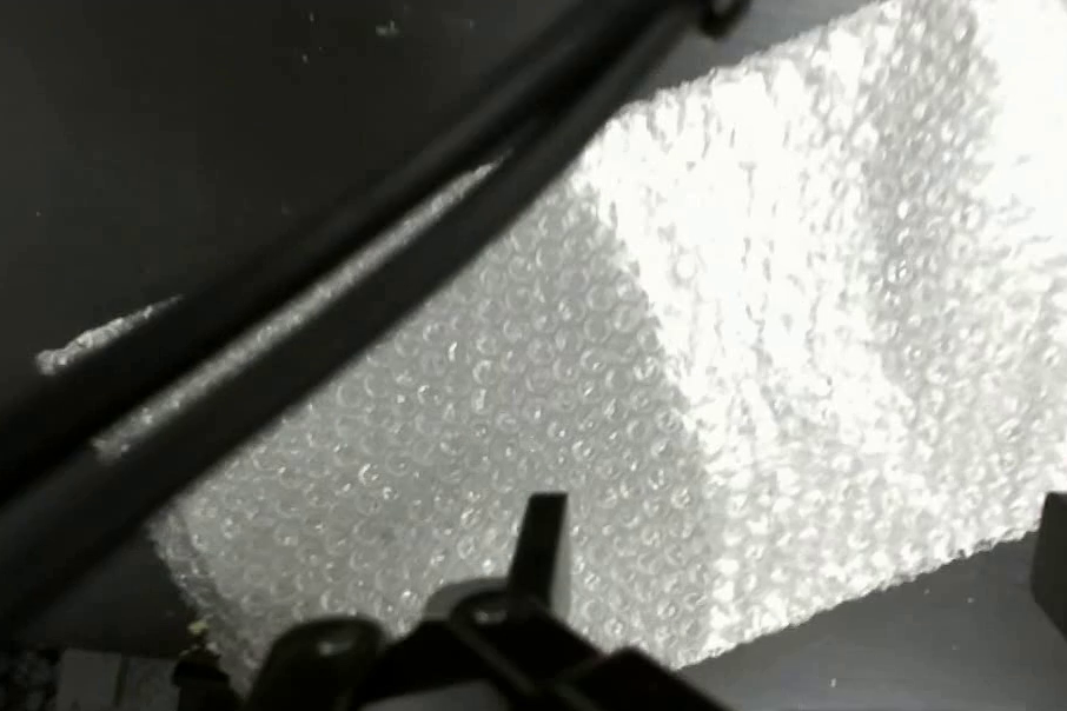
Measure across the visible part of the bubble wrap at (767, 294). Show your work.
Real size ≈ 21.7 cm
Endpoints: (686, 86), (881, 586)
Size in the image = √((881 - 686)² + (586 - 86)²) = 537 px
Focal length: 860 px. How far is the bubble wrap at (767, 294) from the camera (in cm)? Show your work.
Depth = focal length × real size / size in the image = 860 × 21.7 / 537 = 34.8 cm
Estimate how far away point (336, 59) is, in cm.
32.8
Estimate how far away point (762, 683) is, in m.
0.37
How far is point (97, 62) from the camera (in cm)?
32.7
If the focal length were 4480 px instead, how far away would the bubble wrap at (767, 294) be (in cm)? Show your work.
Depth = focal length × real size / size in the image = 4480 × 21.7 / 537 = 181.0 cm
